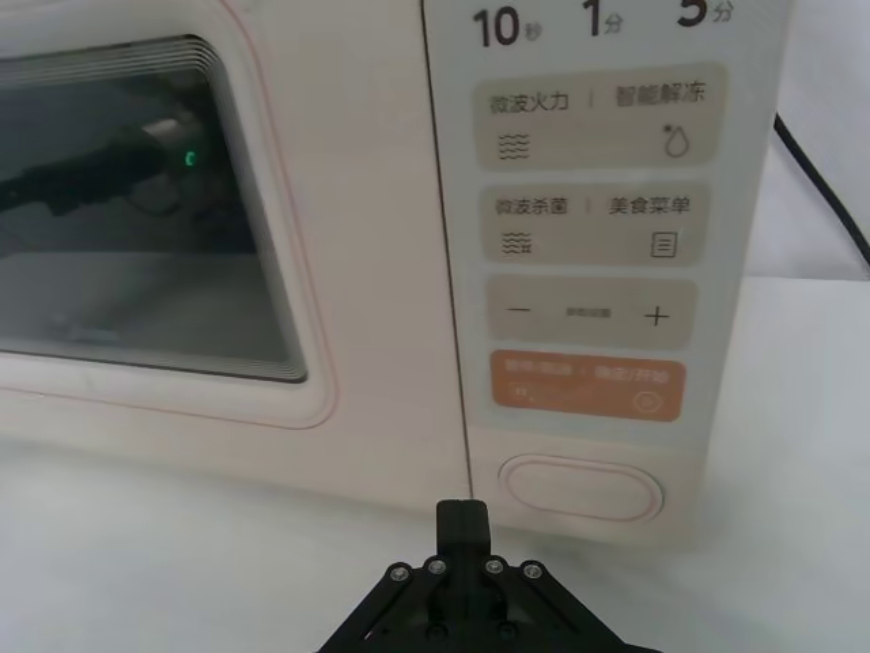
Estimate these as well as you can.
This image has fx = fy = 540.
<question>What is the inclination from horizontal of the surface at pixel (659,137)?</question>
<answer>90 degrees</answer>
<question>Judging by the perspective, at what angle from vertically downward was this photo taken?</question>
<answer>61 degrees</answer>
